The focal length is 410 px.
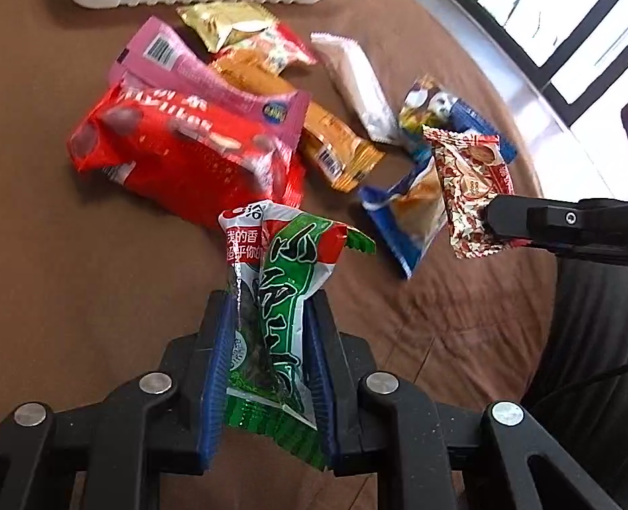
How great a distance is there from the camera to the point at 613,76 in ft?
5.616

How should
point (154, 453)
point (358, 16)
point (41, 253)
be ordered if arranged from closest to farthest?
point (154, 453) < point (41, 253) < point (358, 16)

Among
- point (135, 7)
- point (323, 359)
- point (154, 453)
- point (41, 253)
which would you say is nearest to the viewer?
point (154, 453)

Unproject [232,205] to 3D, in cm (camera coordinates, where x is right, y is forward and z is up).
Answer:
(-3.9, 19.6, 2.4)

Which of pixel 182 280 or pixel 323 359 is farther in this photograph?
pixel 182 280

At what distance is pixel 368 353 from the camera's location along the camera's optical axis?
9.5 centimetres

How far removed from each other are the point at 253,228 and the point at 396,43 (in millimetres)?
389

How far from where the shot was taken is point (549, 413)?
249 millimetres

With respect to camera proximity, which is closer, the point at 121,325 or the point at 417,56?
the point at 121,325

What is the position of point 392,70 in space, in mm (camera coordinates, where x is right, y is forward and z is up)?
(84, 386, 184)

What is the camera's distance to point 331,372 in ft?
0.287

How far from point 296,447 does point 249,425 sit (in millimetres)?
15

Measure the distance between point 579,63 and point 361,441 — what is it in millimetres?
2598

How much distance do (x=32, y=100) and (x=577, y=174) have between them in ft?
7.656

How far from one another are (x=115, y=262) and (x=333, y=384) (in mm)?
141

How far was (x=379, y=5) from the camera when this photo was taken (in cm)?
46.0

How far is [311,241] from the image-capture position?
4.85 inches

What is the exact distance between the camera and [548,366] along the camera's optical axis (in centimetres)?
26.3

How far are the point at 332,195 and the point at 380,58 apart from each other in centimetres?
21.1

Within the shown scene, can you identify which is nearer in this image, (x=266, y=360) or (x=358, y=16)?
(x=266, y=360)

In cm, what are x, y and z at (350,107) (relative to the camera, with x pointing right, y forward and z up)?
(3.1, 31.4, 11.5)

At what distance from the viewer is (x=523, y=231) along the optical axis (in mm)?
180

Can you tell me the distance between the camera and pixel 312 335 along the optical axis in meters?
0.100
